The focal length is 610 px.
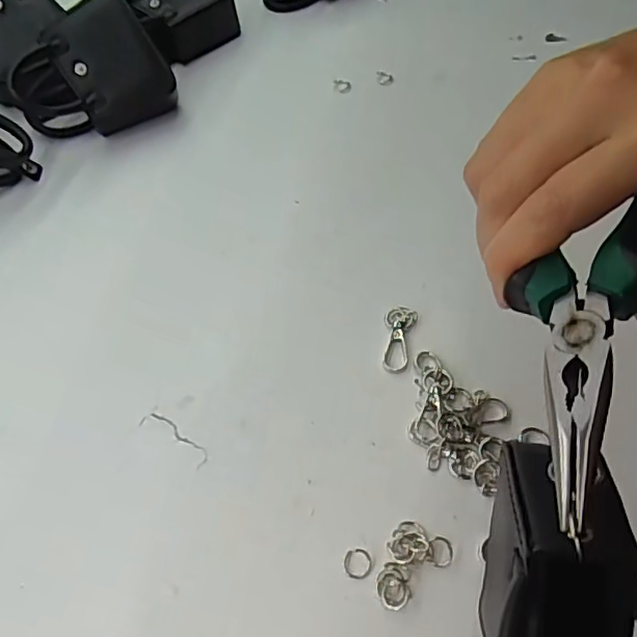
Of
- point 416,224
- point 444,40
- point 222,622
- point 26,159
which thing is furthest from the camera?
point 444,40

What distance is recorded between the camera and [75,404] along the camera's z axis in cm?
32.4

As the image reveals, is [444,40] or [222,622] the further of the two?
[444,40]

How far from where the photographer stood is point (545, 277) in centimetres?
19.1

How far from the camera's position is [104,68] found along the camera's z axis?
0.414 m

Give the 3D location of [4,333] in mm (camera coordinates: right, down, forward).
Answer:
(-173, 9, 355)

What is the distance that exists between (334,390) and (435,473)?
6.8 centimetres

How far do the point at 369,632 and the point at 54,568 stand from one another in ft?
0.462

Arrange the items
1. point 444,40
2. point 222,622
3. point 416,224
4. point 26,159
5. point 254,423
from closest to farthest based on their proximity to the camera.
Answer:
point 222,622 → point 254,423 → point 416,224 → point 26,159 → point 444,40

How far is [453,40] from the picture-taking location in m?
0.491

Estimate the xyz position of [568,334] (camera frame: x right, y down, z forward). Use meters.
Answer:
(0.076, 0.005, 0.180)

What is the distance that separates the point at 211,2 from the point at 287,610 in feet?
1.383

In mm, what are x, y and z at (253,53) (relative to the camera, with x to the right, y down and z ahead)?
(-49, -204, 482)

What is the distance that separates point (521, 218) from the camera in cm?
19.0

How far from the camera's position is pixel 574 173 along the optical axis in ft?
0.603

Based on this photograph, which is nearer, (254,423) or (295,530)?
(295,530)

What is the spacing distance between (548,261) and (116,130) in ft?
1.136

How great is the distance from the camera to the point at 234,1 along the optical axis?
1.602 feet

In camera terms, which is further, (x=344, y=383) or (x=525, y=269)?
(x=344, y=383)

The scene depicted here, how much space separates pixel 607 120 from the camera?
7.16 inches

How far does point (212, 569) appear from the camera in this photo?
0.888ft

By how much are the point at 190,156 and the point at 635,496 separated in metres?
0.343

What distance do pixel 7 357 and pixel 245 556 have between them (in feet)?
0.572
